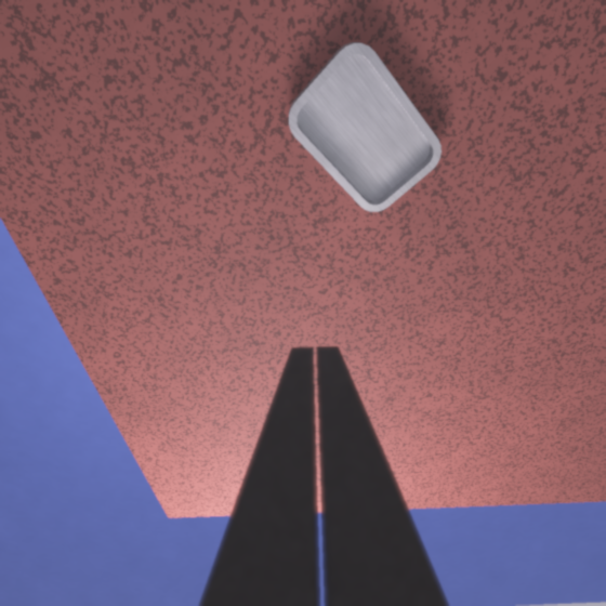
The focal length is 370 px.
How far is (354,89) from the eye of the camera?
224mm

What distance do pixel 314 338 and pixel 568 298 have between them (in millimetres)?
227

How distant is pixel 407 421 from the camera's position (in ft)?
1.425

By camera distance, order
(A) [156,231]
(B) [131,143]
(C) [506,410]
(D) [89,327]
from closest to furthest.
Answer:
(B) [131,143] < (A) [156,231] < (D) [89,327] < (C) [506,410]

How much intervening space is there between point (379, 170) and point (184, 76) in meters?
0.133

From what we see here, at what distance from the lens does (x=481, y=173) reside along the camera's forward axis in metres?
0.260

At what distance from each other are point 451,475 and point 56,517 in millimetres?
2638

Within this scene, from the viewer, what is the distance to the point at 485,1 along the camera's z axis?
203 millimetres

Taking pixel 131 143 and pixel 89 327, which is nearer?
pixel 131 143

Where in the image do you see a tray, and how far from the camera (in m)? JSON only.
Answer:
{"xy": [364, 128], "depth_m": 0.237}

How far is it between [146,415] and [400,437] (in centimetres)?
29.8

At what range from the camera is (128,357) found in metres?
0.360

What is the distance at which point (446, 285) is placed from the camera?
31.7cm

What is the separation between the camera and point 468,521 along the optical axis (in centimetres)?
241.4

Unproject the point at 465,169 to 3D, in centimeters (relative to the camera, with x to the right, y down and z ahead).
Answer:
(11.2, -9.2, 25.8)

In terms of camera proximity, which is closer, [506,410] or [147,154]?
[147,154]

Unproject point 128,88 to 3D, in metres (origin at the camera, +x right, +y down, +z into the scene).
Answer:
(-0.104, -0.128, 0.223)

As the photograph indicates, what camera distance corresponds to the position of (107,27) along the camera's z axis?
206 mm
